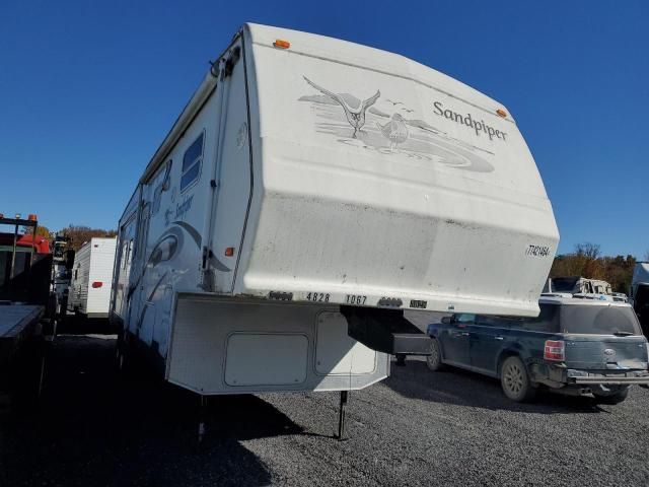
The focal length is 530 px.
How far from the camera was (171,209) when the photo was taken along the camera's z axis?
5.98m

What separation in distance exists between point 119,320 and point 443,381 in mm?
5890

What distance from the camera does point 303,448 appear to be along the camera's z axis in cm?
529

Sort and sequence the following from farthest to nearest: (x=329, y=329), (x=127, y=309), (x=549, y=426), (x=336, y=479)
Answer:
(x=127, y=309), (x=549, y=426), (x=329, y=329), (x=336, y=479)

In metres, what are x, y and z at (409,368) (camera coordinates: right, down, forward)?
(1.76, 2.60, 10.99)

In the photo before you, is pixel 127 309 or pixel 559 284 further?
pixel 559 284

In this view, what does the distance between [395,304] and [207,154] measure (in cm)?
213

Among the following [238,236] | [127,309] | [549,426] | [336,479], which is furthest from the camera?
[127,309]

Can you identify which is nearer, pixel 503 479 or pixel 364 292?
pixel 364 292

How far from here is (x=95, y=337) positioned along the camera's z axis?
14680mm

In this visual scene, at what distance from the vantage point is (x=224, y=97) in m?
4.27

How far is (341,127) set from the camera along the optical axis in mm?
3818

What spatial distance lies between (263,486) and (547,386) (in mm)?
5285

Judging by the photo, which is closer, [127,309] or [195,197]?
[195,197]

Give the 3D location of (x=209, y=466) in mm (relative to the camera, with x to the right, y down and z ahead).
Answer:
(-1019, 1970, 4688)

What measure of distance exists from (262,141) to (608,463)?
16.4 feet

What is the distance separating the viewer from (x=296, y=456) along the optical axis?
5070mm

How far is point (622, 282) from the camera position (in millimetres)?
49688

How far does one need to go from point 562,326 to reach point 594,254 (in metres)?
60.7

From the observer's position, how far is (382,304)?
3.86 metres

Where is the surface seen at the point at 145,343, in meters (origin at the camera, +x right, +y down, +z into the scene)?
(-2.08, 1.16, 6.17)

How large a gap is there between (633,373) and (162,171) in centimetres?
737

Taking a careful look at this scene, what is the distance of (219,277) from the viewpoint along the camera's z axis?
3.86 m
